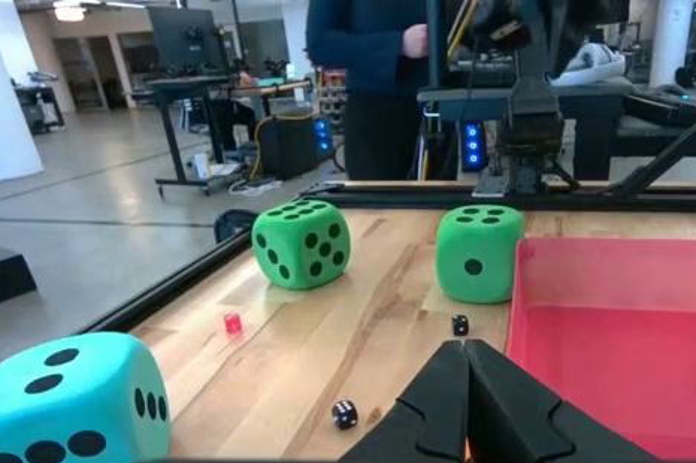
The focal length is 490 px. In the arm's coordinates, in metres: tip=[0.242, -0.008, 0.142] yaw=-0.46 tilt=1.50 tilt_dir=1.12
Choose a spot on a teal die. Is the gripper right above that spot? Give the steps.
Teal die: at (63, 418)
Spot straight below the gripper: below the image
Gap right in the image ≈ -0.198 m
Gap up in the image ≈ 0.097 m
Image right, in the arm's axes = (cos(yaw), sin(yaw)) = (cos(-0.46), sin(-0.46)) = (0.896, -0.444)
Image up, in the arm's axes = (-sin(yaw), cos(yaw)) = (0.444, 0.896)
Move = gap right × image right + gap up × image up = -0.198 × (0.896, -0.444) + 0.097 × (0.444, 0.896) = (-0.134, 0.175) m
Goal = tip + move = (0.242, -0.008) + (-0.134, 0.175) = (0.108, 0.167) m
Distance to move = √((-0.134)² + 0.175²) = 0.220 m
Lined up (within 0.02 m)? 0.220 ≥ 0.02, so no
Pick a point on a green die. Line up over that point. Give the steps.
Green die: at (299, 233)
Spot straight below the gripper: below the image
Gap right in the image ≈ -0.143 m
Gap up in the image ≈ 0.377 m
Image right, in the arm's axes = (cos(yaw), sin(yaw)) = (cos(-0.46), sin(-0.46)) = (0.896, -0.444)
Image up, in the arm's axes = (-sin(yaw), cos(yaw)) = (0.444, 0.896)
Move = gap right × image right + gap up × image up = -0.143 × (0.896, -0.444) + 0.377 × (0.444, 0.896) = (0.039, 0.401) m
Goal = tip + move = (0.242, -0.008) + (0.039, 0.401) = (0.281, 0.393) m
Distance to move = √(0.039² + 0.401²) = 0.403 m
Lined up to begin with (within 0.02 m)? 0.403 ≥ 0.02, so no
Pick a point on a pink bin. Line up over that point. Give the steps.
Pink bin: at (660, 329)
Spot straight below the gripper: below the image
Gap right in the image ≈ 0.186 m
Gap up in the image ≈ 0.269 m
Image right, in the arm's axes = (cos(yaw), sin(yaw)) = (cos(-0.46), sin(-0.46)) = (0.896, -0.444)
Image up, in the arm's axes = (-sin(yaw), cos(yaw)) = (0.444, 0.896)
Move = gap right × image right + gap up × image up = 0.186 × (0.896, -0.444) + 0.269 × (0.444, 0.896) = (0.286, 0.158) m
Goal = tip + move = (0.242, -0.008) + (0.286, 0.158) = (0.528, 0.150) m
Distance to move = √(0.286² + 0.158²) = 0.327 m
Lined up to begin with (within 0.02 m)? 0.327 ≥ 0.02, so no
